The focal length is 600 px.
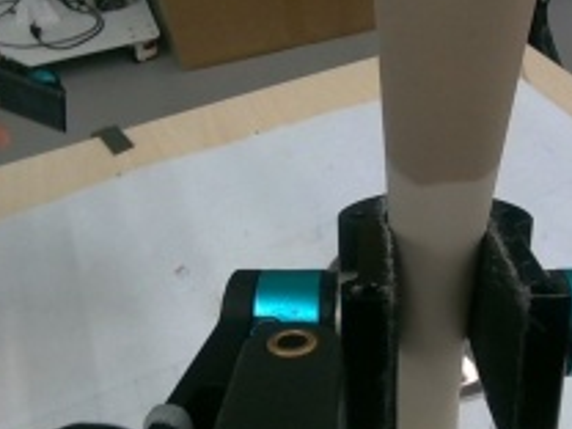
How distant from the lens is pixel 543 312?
7.1 cm

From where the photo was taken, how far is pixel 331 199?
1.550 feet

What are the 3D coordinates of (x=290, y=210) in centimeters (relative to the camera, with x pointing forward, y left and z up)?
(46.8, -0.5, 0.3)

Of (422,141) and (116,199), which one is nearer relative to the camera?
(422,141)

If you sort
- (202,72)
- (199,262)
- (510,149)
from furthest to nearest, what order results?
(202,72) → (510,149) → (199,262)

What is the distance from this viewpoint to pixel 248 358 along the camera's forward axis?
0.214 ft

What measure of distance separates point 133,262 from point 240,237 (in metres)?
0.078

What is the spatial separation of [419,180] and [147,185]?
1.491 feet

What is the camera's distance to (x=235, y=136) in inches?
22.80

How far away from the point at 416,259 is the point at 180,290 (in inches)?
13.79

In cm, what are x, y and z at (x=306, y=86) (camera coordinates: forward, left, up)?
(62.5, -2.3, 13.2)

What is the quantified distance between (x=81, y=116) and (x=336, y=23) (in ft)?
2.805

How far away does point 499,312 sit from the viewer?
0.082 metres

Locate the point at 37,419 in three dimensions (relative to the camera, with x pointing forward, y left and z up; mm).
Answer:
(367, 143, -120)

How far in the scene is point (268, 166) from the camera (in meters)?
0.512

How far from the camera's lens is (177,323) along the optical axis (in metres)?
0.403

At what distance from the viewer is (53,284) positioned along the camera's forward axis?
1.465ft

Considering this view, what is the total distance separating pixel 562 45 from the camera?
1879 millimetres

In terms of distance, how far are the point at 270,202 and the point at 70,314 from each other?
0.163 m

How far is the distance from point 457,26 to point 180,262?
396 millimetres

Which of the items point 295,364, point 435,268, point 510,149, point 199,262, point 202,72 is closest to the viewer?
point 295,364

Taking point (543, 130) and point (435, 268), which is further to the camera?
point (543, 130)

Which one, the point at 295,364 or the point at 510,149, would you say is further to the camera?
the point at 510,149
